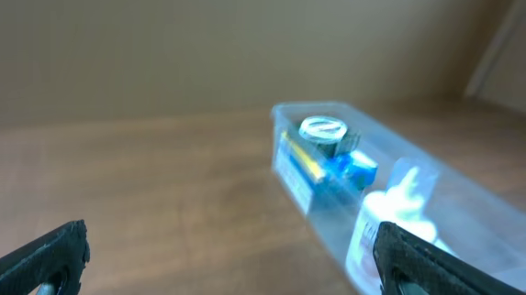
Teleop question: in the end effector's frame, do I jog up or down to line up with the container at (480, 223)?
In the gripper's frame, the vertical direction toward the container at (480, 223) is down.
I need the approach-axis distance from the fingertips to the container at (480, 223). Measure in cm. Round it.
In the pointing direction, the distance still to close between the jaws and the container is 23 cm.
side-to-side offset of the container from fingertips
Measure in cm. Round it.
Compared with the fingertips, the container sits off to the side by 33 cm right.
